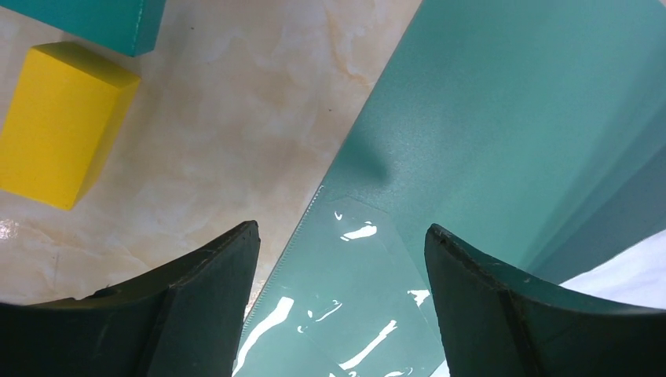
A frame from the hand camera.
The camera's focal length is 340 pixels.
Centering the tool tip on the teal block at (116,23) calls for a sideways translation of 65 mm to the left.
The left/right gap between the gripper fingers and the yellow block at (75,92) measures 82 mm to the left.
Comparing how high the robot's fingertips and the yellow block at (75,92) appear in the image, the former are lower.
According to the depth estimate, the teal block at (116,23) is 98 mm from the camera.
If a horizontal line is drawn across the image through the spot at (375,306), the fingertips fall above it.
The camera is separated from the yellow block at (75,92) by 104 mm.
